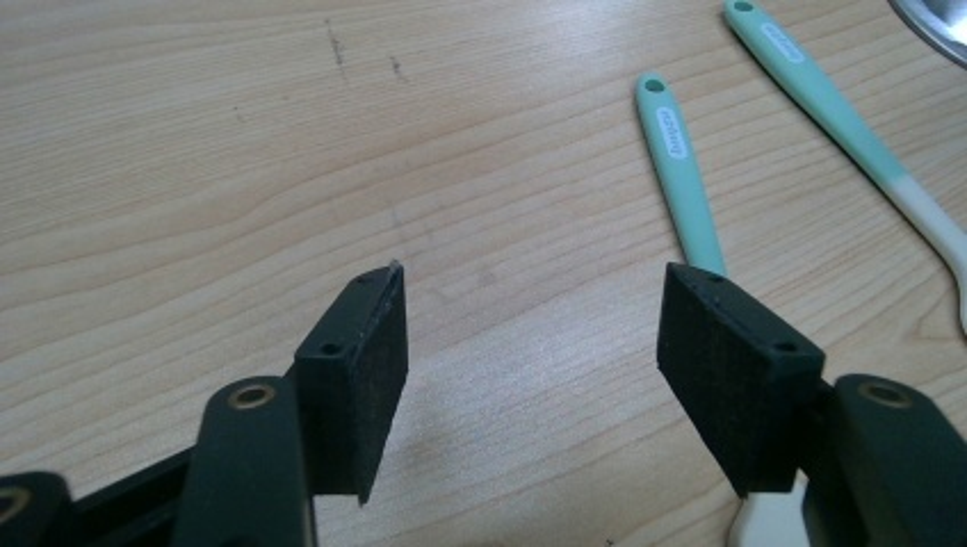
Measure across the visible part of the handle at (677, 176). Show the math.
Physical size ≈ 1.3 cm
Opposite edges: (663, 181), (698, 170)
Size in pixels = √((698 - 663)² + (181 - 170)²) = 37 px
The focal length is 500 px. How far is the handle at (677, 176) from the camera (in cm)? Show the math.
Depth = focal length · physical size / size in pixels = 500 · 1.3 / 37 = 17.6 cm
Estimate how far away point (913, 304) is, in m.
0.157
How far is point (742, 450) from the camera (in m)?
0.076
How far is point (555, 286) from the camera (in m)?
0.158
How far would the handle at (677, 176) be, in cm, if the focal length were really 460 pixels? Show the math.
Depth = focal length · physical size / size in pixels = 460 · 1.3 / 37 = 16.2 cm
